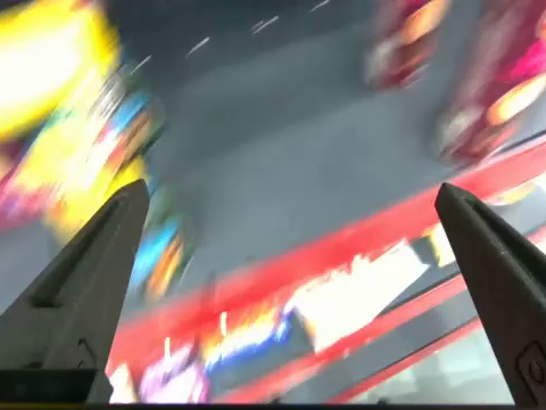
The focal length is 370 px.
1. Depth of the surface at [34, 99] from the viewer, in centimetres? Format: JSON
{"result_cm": 16.8}
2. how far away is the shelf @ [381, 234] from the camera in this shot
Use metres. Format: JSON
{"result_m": 0.361}
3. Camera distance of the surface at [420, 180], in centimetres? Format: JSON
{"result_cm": 37.3}
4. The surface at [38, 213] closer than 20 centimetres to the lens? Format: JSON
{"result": false}
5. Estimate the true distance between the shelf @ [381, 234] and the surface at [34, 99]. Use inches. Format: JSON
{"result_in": 11.8}
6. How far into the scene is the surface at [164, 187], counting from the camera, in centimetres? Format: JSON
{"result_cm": 39.3}
